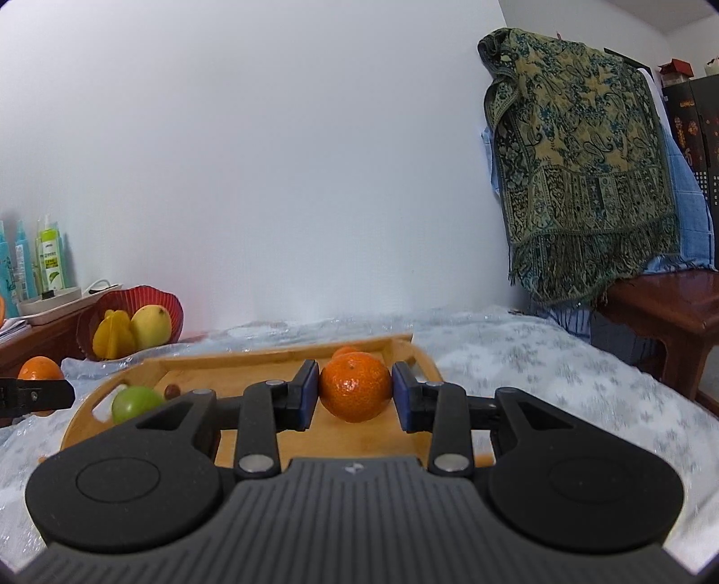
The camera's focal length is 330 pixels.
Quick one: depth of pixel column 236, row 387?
approx. 0.355 meters
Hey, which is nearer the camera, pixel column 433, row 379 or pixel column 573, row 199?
pixel column 433, row 379
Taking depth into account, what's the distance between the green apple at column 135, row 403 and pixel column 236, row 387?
approx. 0.139 meters
